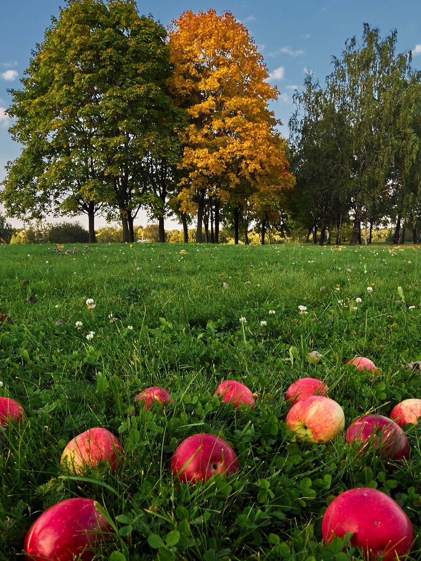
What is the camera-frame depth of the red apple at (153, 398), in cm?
55.2
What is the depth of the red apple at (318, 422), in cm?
49.8
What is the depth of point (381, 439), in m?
0.479
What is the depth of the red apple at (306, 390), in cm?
59.4
